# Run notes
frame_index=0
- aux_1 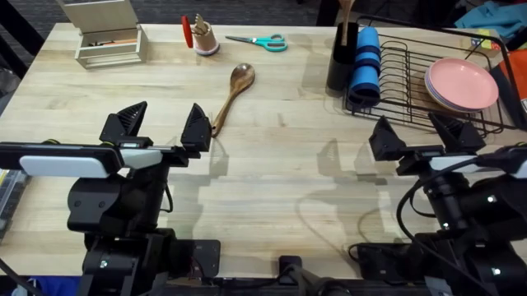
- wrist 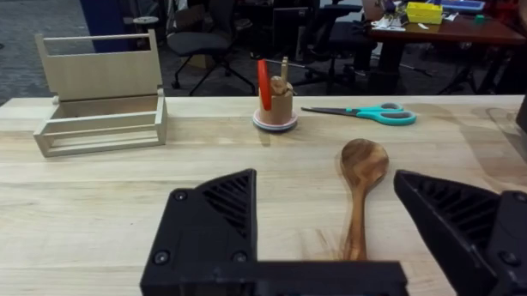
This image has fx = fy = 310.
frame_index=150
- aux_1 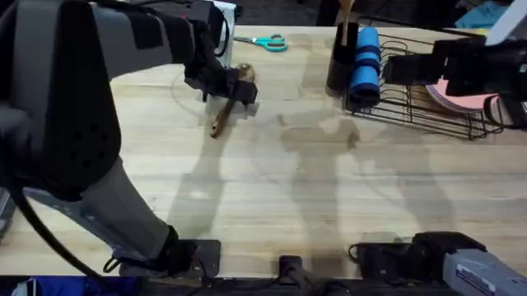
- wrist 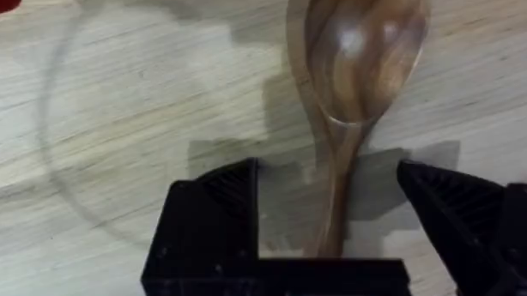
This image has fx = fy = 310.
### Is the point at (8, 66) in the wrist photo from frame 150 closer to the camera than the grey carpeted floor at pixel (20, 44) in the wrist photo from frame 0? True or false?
True.

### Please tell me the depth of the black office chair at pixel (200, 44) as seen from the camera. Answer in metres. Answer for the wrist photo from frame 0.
2.32 m.

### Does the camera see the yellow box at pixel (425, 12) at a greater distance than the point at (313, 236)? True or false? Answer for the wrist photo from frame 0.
True.

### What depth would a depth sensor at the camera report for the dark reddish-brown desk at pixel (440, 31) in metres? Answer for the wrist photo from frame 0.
1.56 m.

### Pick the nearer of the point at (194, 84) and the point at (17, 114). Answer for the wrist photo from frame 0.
The point at (17, 114).

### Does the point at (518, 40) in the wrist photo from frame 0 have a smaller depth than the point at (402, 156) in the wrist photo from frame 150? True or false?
False.

